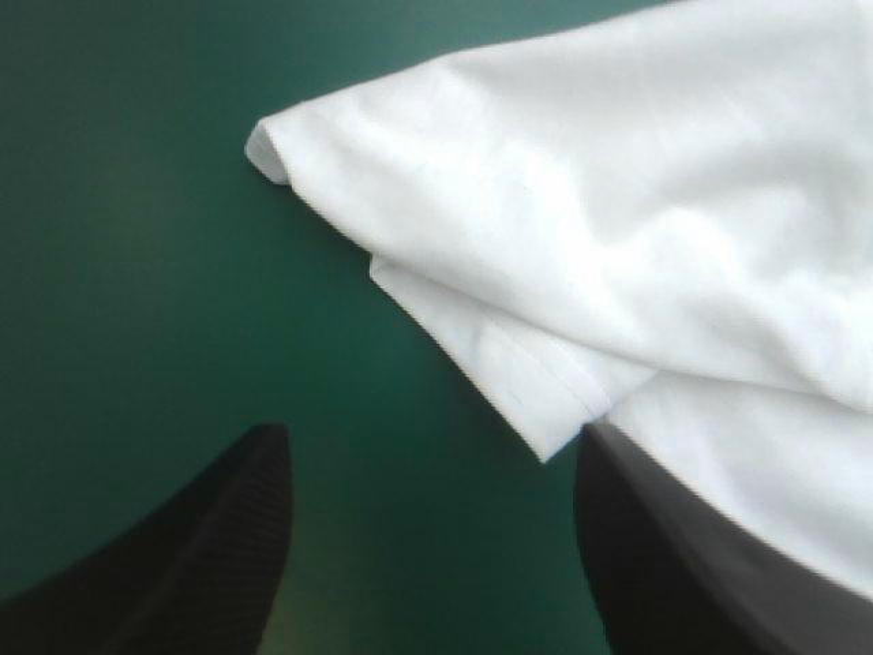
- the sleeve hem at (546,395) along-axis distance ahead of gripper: 4.7 centimetres
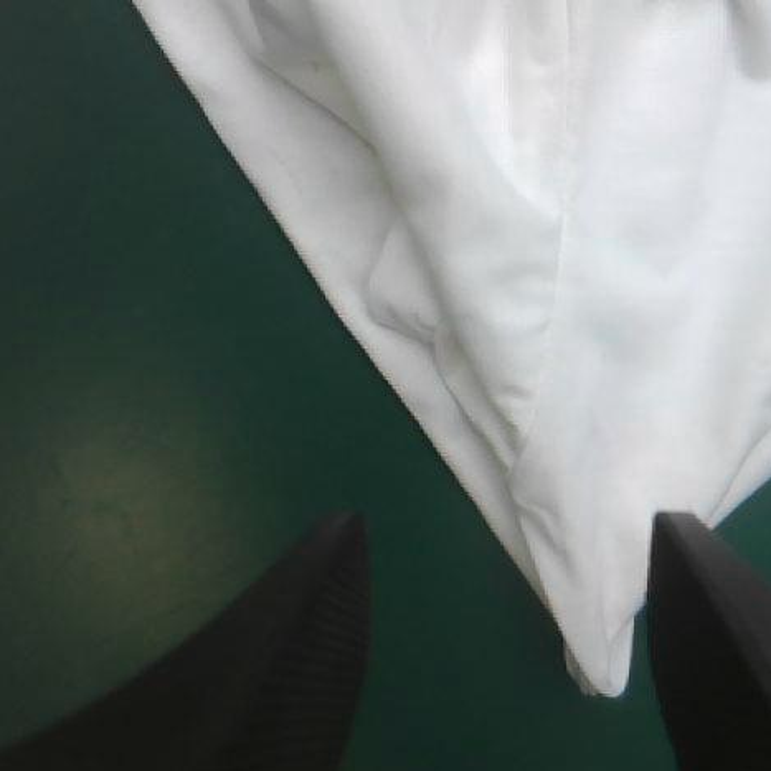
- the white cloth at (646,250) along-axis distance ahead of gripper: 14.2 centimetres
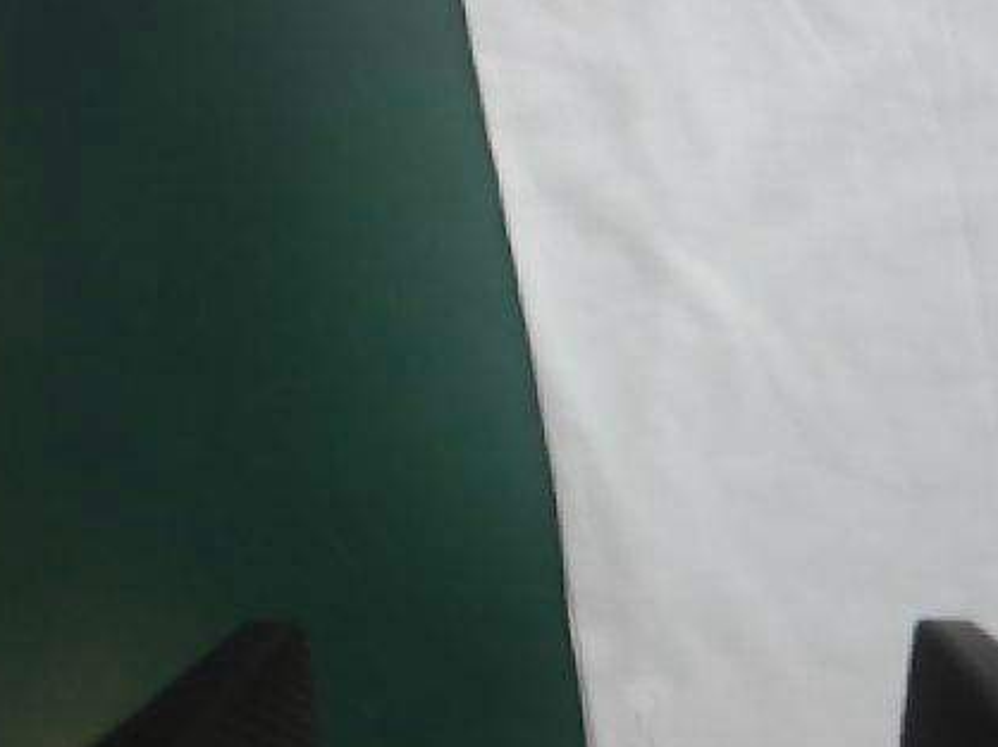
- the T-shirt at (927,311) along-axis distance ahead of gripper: 21.7 centimetres
